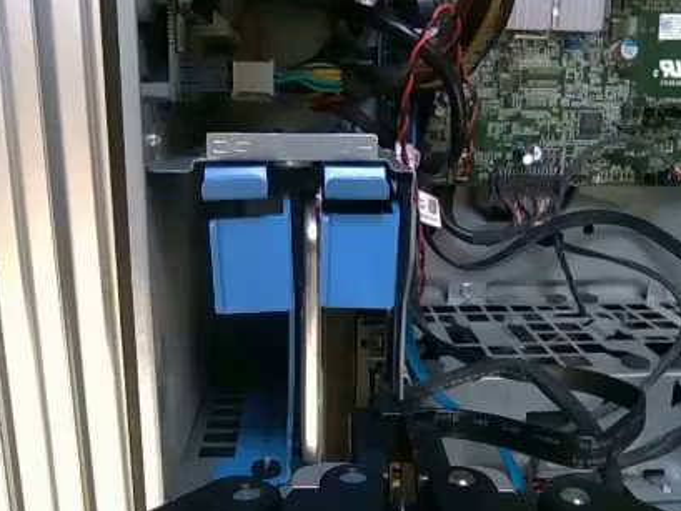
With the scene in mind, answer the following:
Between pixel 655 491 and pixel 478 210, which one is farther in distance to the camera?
pixel 478 210

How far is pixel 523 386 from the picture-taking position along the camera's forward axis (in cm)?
25.2

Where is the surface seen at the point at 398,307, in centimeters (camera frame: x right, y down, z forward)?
(1.6, 1.4, 18.7)

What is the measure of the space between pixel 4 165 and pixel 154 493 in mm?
203

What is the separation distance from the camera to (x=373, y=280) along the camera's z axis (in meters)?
0.179

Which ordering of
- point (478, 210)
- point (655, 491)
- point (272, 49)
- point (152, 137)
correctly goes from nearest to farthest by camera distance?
point (152, 137), point (655, 491), point (272, 49), point (478, 210)

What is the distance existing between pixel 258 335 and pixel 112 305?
0.254 ft

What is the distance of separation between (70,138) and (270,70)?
14.4 centimetres

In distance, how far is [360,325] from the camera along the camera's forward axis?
187 mm

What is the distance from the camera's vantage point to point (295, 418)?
0.209 m

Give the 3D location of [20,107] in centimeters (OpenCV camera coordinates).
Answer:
(-15.0, -7.0, 30.6)

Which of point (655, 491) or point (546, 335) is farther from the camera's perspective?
point (546, 335)

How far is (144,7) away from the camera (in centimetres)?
15.4

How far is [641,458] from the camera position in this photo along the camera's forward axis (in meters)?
0.251

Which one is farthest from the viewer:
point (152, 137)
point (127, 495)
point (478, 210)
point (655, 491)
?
point (127, 495)

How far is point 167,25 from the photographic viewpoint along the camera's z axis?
174mm

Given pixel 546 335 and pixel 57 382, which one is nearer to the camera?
pixel 546 335

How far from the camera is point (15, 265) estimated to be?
32.2 centimetres

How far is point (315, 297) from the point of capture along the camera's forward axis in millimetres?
184

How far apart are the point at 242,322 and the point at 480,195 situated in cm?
13.0

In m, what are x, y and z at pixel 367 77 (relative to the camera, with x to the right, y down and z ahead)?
(0.010, -0.068, 0.251)

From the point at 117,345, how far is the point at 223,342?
0.203 ft

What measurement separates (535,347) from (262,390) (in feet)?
0.385
